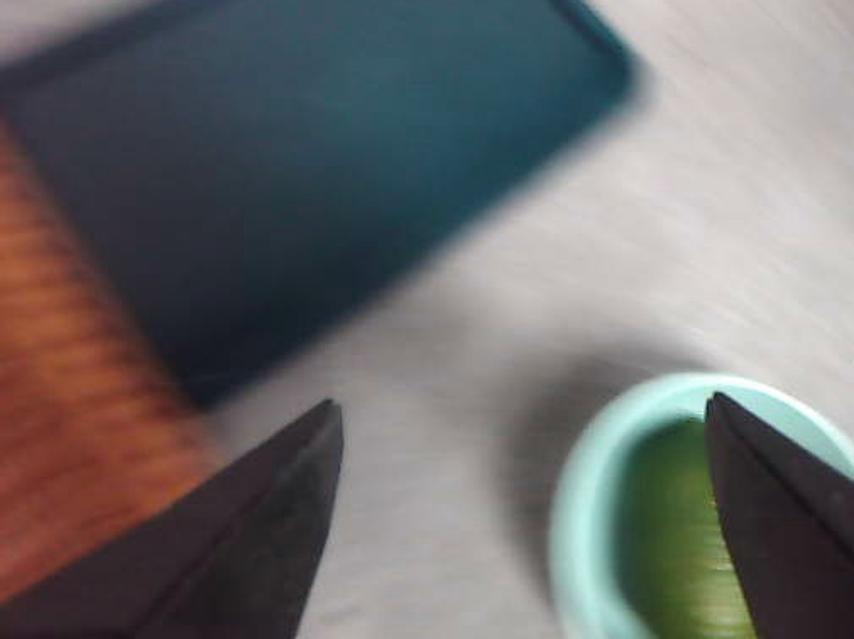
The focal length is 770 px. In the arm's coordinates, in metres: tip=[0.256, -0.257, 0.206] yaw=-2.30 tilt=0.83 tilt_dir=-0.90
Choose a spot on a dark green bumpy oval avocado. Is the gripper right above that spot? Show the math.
Dark green bumpy oval avocado: at (677, 578)
Going straight down, the gripper lands at: (436, 529)
Error right in the image ≈ 0.076 m
Error up in the image ≈ -0.018 m
Image right, in the arm's axes = (cos(yaw), sin(yaw)) = (cos(-2.30), sin(-2.30)) = (-0.666, -0.746)
Image up, in the arm's axes = (-sin(yaw), cos(yaw)) = (0.746, -0.666)
Move = error right · image right + error up · image up = 0.076 · (-0.666, -0.746) + (-0.018) · (0.746, -0.666) = (-0.064, -0.045) m
New position = tip + move = (0.256, -0.257) + (-0.064, -0.045) = (0.192, -0.302) m
Length of the move = √((-0.064)² + (-0.045)²) = 0.078 m
Lined up (within 0.02 m)? 0.078 ≥ 0.02, so no
